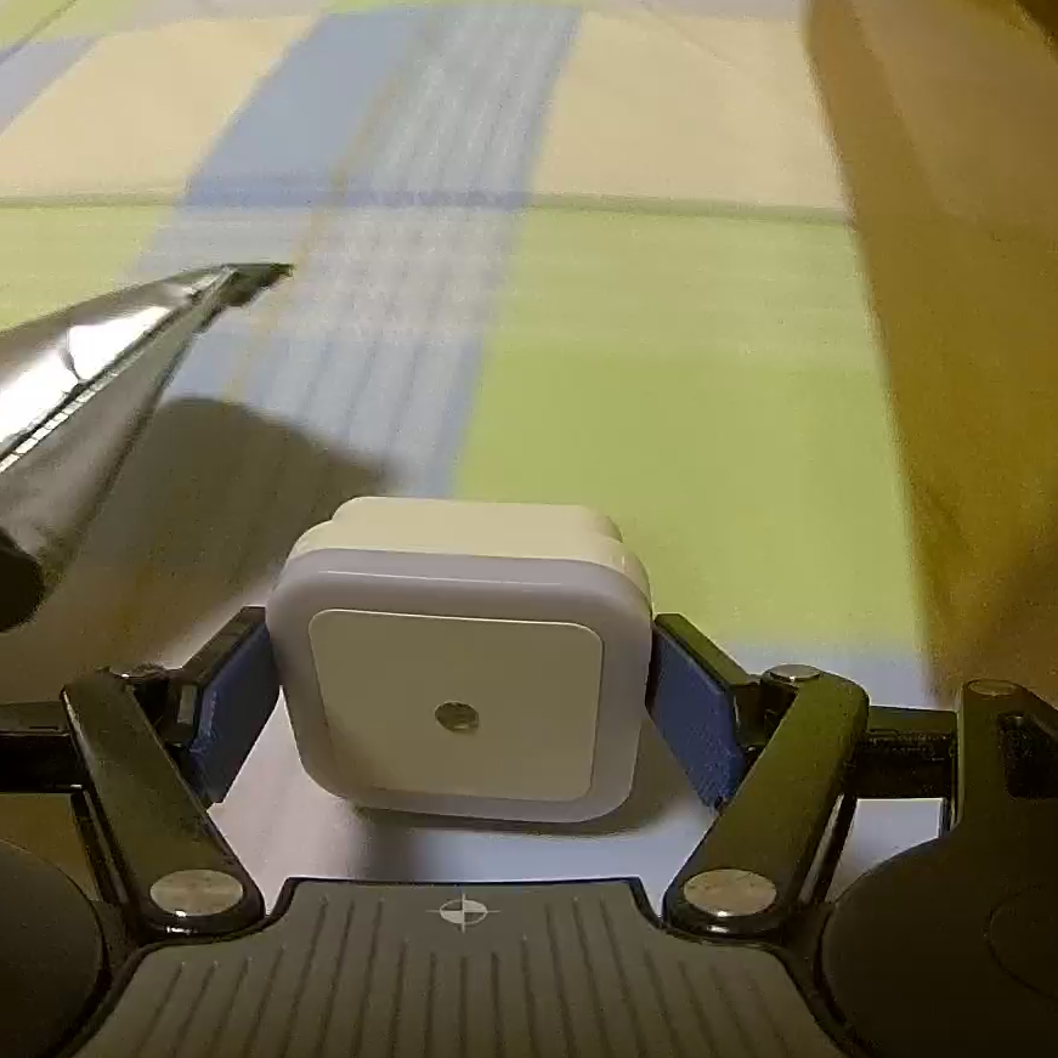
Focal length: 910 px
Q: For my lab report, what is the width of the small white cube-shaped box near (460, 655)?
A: Maybe 2.0 inches.
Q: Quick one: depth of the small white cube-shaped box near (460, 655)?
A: Depth: 4.7 inches.
